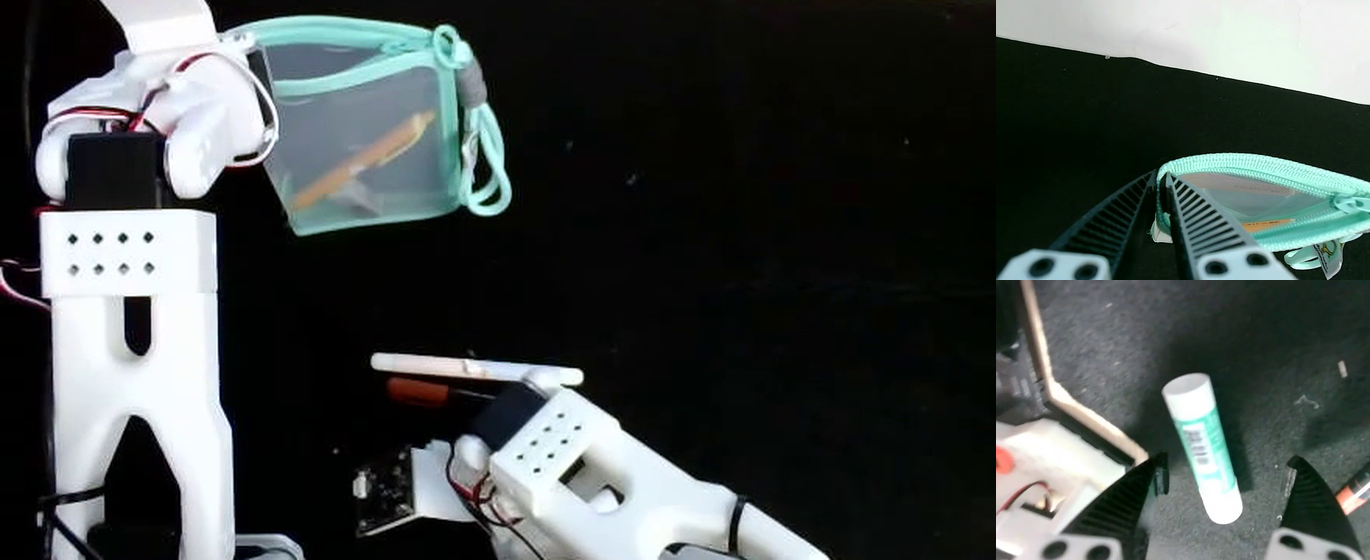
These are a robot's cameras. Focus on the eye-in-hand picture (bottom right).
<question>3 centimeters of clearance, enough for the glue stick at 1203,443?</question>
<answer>Yep.</answer>
